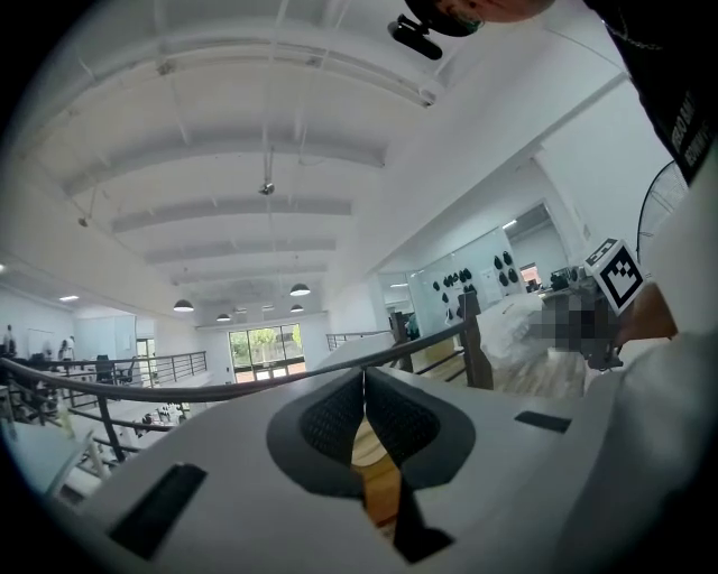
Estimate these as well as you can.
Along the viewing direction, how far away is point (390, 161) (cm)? 216.4
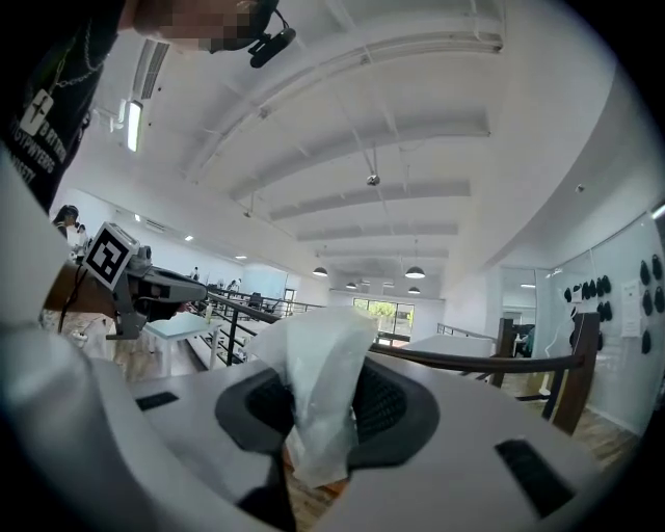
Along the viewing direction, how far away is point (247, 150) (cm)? 230.2
